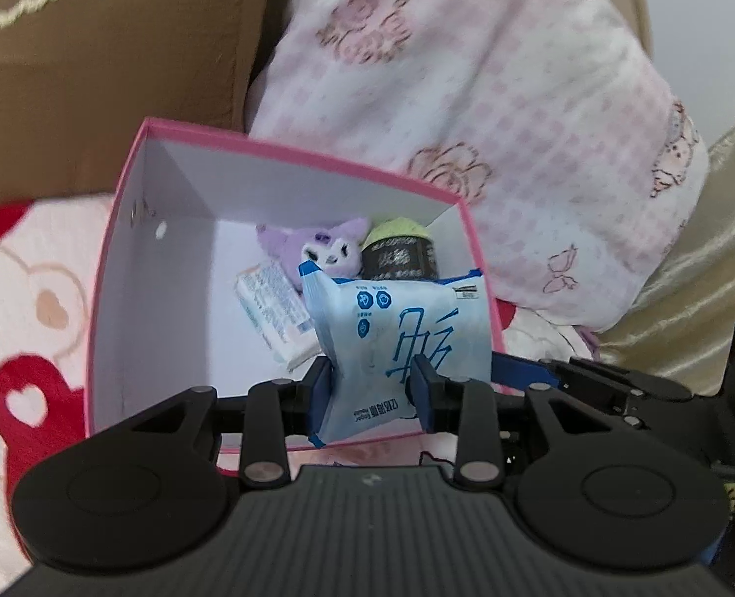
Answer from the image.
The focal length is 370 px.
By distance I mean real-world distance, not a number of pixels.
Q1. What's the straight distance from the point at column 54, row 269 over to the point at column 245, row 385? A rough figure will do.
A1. 19 cm

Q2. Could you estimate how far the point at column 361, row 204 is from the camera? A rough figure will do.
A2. 32 cm

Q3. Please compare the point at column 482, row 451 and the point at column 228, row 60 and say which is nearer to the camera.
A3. the point at column 482, row 451

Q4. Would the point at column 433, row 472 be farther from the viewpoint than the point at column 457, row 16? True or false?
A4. false

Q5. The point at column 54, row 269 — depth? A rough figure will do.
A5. 22 cm

